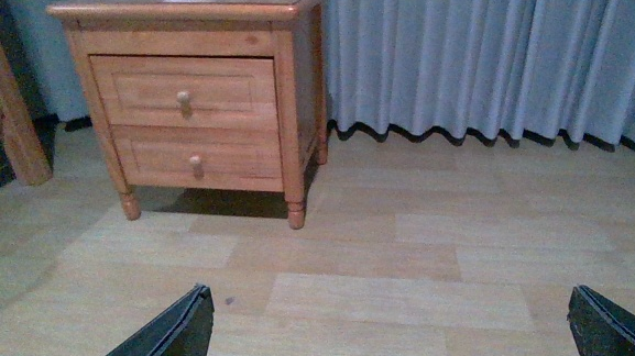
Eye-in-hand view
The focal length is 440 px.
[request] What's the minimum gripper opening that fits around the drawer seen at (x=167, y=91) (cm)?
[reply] 14.3
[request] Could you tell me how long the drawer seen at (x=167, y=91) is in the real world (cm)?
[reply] 36.7
